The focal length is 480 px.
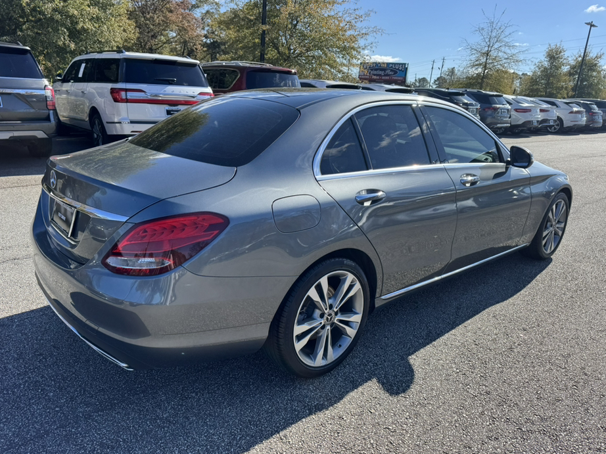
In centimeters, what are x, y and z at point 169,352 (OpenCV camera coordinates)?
(-62, 59, 224)

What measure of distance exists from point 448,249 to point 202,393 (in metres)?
1.97

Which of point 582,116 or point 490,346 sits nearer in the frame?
point 490,346

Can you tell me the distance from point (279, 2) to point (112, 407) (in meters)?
21.3

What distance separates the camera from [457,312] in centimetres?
378

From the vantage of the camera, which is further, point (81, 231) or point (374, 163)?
point (374, 163)

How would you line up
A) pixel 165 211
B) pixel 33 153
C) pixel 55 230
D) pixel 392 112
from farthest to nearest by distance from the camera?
1. pixel 33 153
2. pixel 392 112
3. pixel 55 230
4. pixel 165 211

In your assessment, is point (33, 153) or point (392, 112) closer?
point (392, 112)

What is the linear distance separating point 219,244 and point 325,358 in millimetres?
1082

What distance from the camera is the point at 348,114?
2984 mm

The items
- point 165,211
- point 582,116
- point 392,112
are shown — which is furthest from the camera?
point 582,116

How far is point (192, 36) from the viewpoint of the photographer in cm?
3151

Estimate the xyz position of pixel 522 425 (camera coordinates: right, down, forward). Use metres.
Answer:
(1.16, 1.05, 2.56)

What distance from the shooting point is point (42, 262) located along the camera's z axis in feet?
8.69

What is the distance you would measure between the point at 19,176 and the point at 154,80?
2.63 metres

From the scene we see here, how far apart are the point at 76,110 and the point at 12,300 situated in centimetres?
704

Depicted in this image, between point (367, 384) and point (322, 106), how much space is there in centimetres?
169

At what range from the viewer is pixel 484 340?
3398mm

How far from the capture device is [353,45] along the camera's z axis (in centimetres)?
2190

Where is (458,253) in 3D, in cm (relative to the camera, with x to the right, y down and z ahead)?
(117, 20, 362)

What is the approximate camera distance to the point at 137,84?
26.2ft

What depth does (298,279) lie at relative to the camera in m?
2.53

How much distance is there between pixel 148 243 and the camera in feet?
6.99
